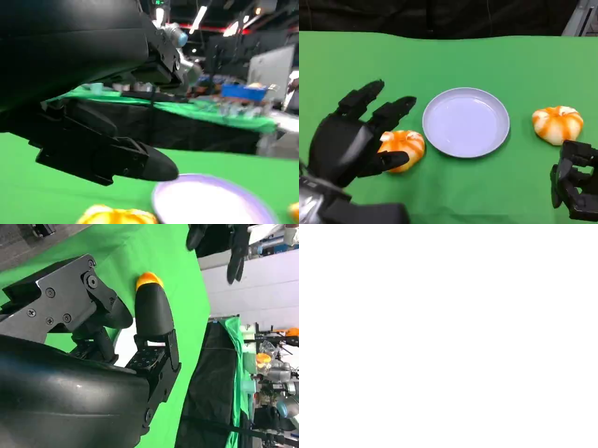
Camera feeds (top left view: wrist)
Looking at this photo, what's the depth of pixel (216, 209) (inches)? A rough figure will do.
around 13 inches
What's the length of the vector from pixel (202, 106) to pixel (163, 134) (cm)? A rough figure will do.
around 41 centimeters
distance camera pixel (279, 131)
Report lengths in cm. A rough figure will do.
around 104 centimeters
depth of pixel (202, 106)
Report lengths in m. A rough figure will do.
around 1.25 meters
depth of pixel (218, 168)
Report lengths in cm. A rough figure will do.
around 52 centimeters
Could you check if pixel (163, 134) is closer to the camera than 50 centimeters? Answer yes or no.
no
